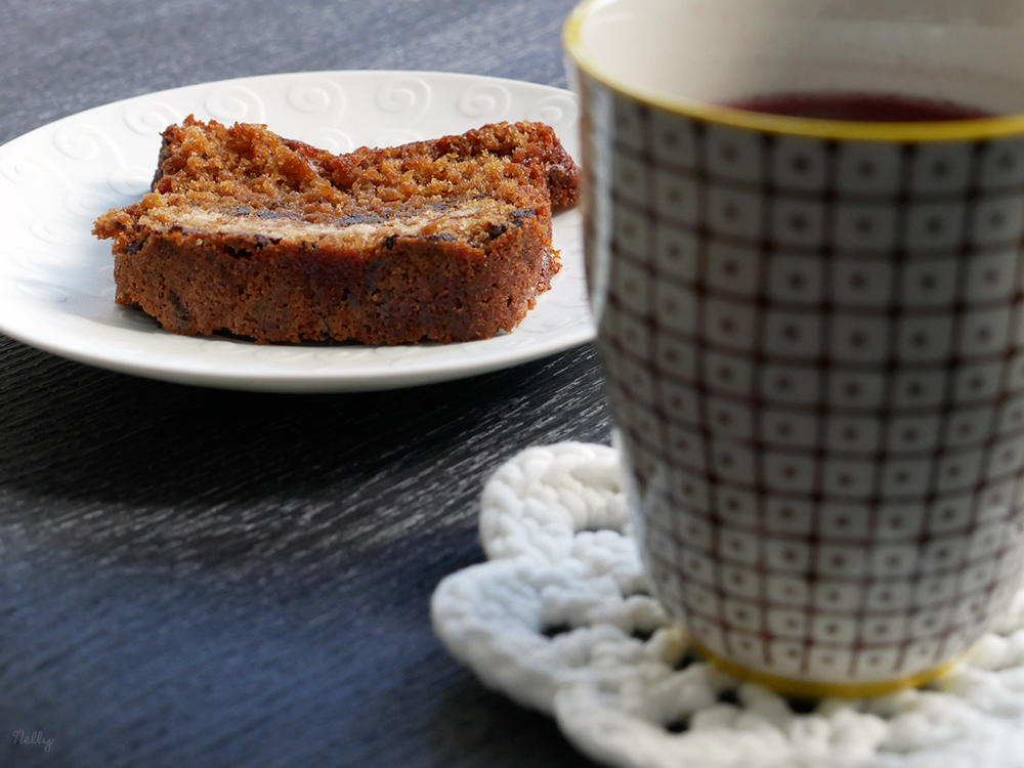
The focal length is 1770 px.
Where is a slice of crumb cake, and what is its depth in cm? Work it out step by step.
Position in the image: (344, 237)
Opposite edges: (94, 232), (573, 200)
Apparent size = sqrt((573 - 94)^2 + (232 - 200)^2) = 480 px
Physical size ≈ 10.0 cm
Depth = focal length * physical size / apparent size = 1770 * 10.0 / 480 = 36.9 cm
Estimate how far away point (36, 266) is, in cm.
37.8
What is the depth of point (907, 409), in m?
0.230
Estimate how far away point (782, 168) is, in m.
0.221
